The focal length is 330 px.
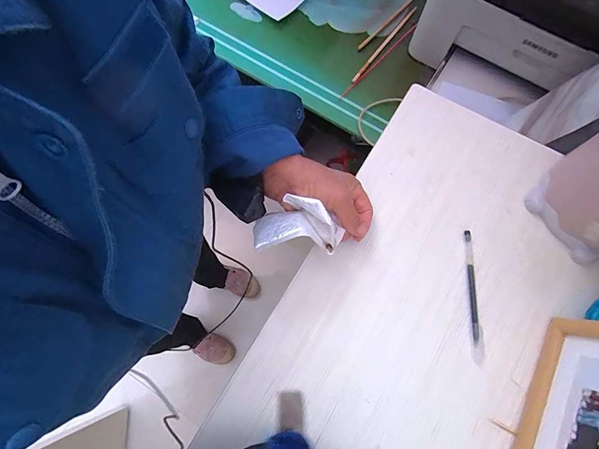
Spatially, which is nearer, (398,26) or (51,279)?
(51,279)

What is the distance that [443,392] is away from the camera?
1.166 feet

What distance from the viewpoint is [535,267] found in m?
0.389

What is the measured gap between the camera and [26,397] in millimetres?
163

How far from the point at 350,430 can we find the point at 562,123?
1.599 feet

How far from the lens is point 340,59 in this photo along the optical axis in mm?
666

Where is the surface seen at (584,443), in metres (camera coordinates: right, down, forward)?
(0.247, 0.190, 0.289)

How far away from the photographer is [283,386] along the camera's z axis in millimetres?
356

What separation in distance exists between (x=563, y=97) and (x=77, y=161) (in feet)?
1.997

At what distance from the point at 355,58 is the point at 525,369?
0.596 meters

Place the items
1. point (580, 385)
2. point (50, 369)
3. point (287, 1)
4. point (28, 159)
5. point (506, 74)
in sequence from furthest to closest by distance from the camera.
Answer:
point (287, 1) > point (506, 74) > point (580, 385) > point (50, 369) > point (28, 159)

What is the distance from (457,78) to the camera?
658 mm

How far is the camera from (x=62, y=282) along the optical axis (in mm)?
196

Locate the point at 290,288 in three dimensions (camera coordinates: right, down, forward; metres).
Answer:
(-0.011, 0.074, 0.381)

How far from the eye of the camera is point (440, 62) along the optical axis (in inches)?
25.77

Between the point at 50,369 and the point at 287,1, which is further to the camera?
the point at 287,1

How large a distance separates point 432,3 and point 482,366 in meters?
0.586

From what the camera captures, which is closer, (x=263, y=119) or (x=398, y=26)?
(x=263, y=119)

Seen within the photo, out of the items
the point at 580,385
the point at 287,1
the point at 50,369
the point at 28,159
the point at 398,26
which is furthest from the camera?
the point at 287,1

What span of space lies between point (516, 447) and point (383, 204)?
0.287 m

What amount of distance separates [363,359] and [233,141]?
0.888 feet

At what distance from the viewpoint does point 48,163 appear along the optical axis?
144 millimetres

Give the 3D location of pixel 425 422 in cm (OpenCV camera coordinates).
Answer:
(13.2, 20.7, 34.7)
